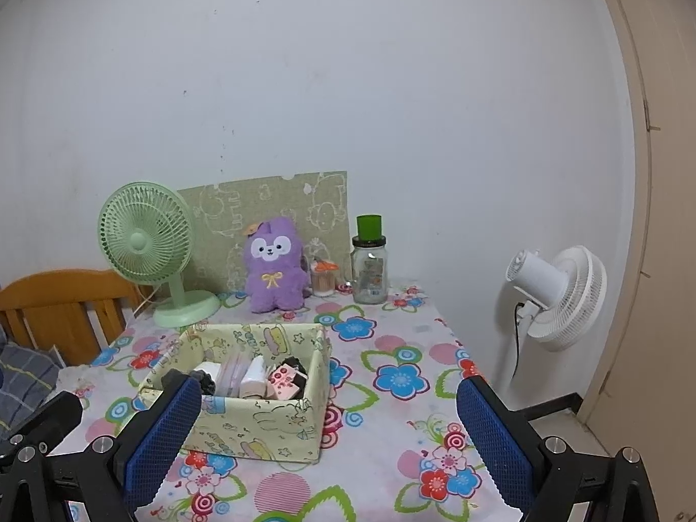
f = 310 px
Which way does the green desk fan need to move, left or right, to be horizontally centred in the photo?
Right.

If the yellow cartoon-print fabric basket located at <275, 430> stays put, which way does the green desk fan go to reach it, right or left?
Right.

To get to the yellow cartoon-print fabric basket located at <275, 430>, does the green desk fan need to travel up or down in the frame?
Down.

Is the purple plush toy too wide for the fingers, given they open to 2 inches? Return a boolean.
True

To bring the purple plush toy over to the yellow cartoon-print fabric basket located at <275, 430>, does the robot need to move it down or up in the image?
Down.

State whether the green desk fan lies to the right or left of the purple plush toy as seen in the image.
Left.

